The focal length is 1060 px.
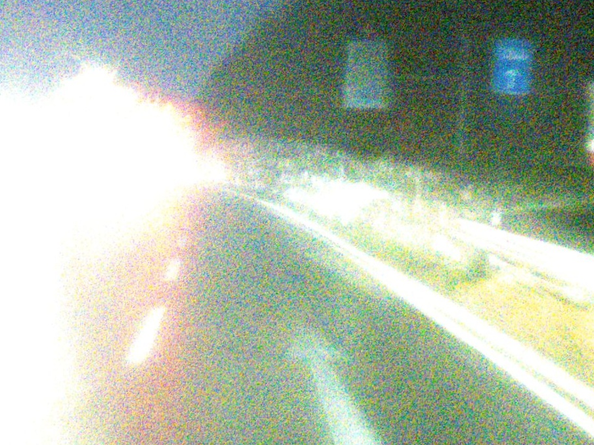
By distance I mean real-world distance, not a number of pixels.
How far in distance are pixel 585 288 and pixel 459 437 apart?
3452 millimetres

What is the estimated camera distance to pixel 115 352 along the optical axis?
8618mm

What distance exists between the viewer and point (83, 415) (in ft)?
21.1

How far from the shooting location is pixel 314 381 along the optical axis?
7735 millimetres

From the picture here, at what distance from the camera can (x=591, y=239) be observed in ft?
45.9

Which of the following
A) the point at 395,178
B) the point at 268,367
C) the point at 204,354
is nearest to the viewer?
the point at 268,367

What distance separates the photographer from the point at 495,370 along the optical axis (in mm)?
8002

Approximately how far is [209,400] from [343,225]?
57.6 ft

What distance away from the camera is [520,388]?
7451 millimetres

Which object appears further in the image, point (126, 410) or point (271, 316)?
point (271, 316)

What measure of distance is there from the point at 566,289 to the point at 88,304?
4992 mm

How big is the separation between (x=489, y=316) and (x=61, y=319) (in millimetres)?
4099

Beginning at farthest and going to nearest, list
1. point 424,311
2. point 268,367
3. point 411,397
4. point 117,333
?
point 424,311
point 117,333
point 268,367
point 411,397

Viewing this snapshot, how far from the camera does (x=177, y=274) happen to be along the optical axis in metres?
15.1

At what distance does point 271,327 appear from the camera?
9820 millimetres

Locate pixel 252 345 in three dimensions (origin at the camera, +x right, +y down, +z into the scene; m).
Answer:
(-0.38, 0.99, 9.04)

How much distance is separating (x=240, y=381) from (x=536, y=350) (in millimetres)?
2544

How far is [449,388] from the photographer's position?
23.9 ft

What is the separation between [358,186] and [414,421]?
18900mm

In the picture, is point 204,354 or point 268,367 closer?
point 268,367

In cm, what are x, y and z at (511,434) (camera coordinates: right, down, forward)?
(124, 117, 624)

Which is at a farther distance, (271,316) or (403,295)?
(403,295)

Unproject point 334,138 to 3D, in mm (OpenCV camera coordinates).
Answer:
(1737, -3734, 49042)
